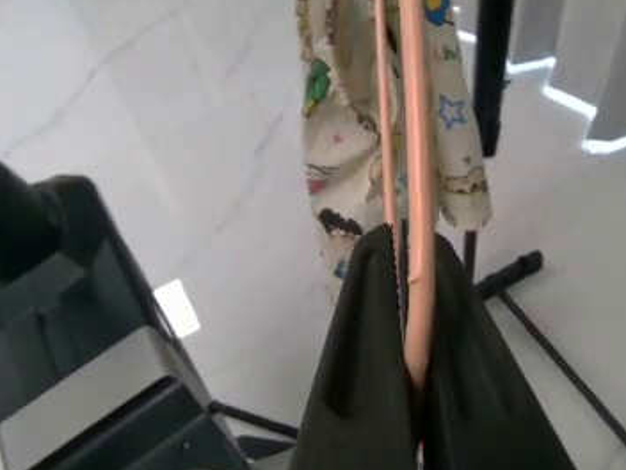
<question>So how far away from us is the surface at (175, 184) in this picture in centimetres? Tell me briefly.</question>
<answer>About 158 centimeters from the camera.</answer>
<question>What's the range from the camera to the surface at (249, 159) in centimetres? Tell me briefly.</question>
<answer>158 centimeters from the camera.</answer>
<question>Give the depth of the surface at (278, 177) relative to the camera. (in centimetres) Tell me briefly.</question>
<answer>I'd estimate 152 centimeters.</answer>
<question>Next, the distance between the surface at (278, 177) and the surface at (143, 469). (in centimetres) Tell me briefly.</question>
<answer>The distance is about 114 centimeters.</answer>
